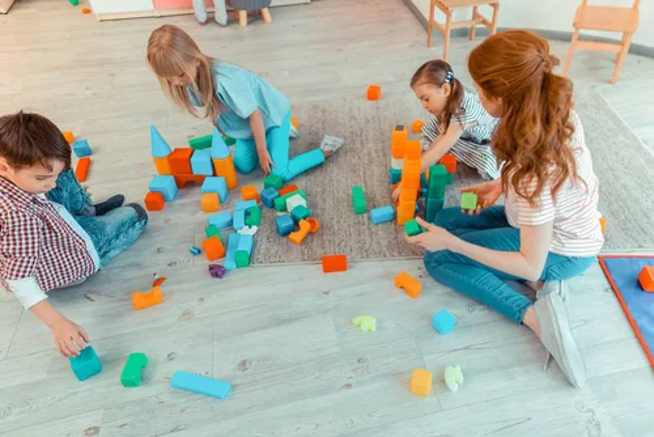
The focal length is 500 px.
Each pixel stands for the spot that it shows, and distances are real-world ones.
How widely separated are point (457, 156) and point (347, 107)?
2.57 feet

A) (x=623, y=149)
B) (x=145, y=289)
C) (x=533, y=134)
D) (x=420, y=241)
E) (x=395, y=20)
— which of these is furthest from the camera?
(x=395, y=20)

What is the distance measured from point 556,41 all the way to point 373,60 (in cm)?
127

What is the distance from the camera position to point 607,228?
1997 mm

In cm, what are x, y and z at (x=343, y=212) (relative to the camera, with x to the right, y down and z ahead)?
(7, -3, 217)

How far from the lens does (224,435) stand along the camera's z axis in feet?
4.91

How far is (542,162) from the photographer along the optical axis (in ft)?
4.10

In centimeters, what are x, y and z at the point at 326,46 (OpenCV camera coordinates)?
(0, -119, 346)

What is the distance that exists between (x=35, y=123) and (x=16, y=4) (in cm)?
370

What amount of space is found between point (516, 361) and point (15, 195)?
5.33 feet

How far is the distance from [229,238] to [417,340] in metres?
0.85

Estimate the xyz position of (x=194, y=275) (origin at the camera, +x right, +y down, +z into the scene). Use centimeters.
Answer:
(-50, 22, 195)

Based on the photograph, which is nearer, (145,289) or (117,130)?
(145,289)

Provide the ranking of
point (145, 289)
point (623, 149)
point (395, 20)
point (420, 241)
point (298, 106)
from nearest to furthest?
point (420, 241)
point (145, 289)
point (623, 149)
point (298, 106)
point (395, 20)

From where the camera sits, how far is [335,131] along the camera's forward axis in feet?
8.64

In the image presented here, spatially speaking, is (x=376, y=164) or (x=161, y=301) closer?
(x=161, y=301)

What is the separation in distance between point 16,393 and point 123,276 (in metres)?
0.50

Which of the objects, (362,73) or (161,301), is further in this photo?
(362,73)

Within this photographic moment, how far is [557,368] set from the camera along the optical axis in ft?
5.16

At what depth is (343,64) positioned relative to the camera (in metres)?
3.24

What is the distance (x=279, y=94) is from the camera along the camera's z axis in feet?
7.61

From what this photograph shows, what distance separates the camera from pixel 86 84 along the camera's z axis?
3.22m

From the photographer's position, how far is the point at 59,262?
1.79m
